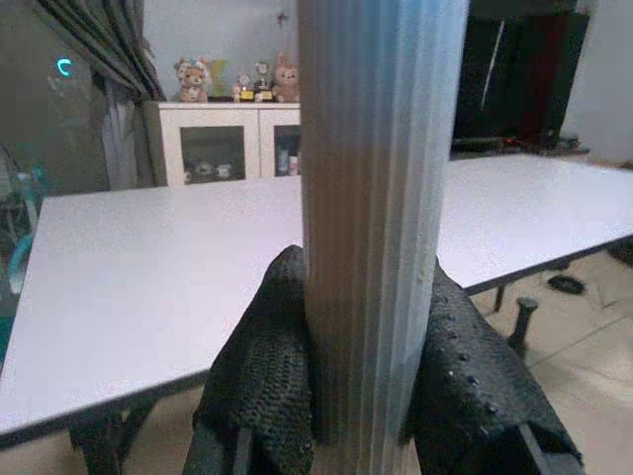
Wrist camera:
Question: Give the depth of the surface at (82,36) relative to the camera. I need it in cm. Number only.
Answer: 147.1

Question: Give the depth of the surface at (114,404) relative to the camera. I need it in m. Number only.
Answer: 0.313

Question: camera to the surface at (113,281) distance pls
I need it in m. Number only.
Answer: 0.490

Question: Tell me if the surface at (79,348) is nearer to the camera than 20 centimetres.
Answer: No.

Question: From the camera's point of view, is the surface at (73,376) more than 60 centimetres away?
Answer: No.

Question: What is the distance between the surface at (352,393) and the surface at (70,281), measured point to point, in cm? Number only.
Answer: 52.6

